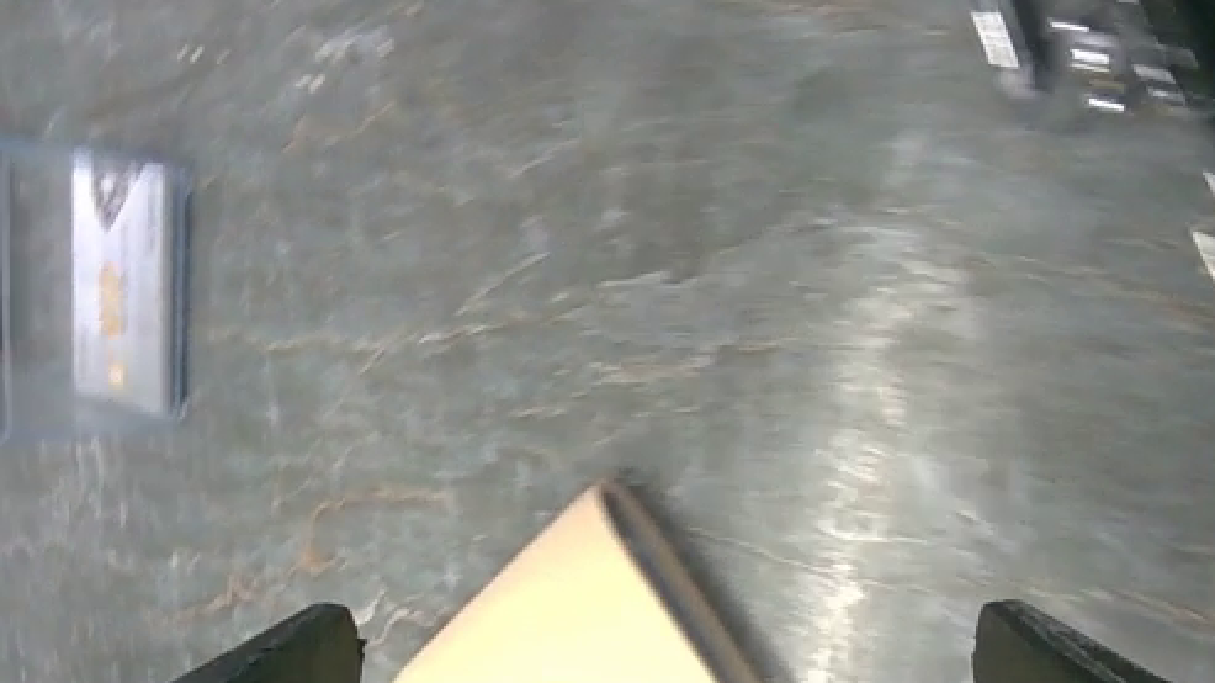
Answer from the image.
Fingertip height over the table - 112 mm
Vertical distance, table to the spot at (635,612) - 19 mm
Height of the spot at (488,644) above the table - 18 mm
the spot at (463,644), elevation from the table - 18 mm
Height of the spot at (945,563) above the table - 0 mm
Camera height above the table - 235 mm
